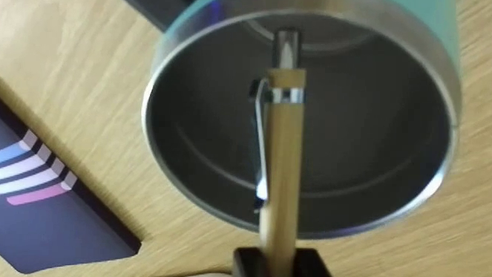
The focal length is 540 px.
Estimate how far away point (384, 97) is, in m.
0.18
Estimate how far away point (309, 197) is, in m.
0.20
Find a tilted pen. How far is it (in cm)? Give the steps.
Pixel: (284, 157)
Edges: (260, 171), (300, 173)
Apparent size = sqrt((300 - 260)^2 + (173 - 171)^2) = 40 px
Physical size: about 1.1 cm
Depth = focal length * physical size / apparent size = 540 * 1.1 / 40 = 14.8 cm
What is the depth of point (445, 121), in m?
0.14
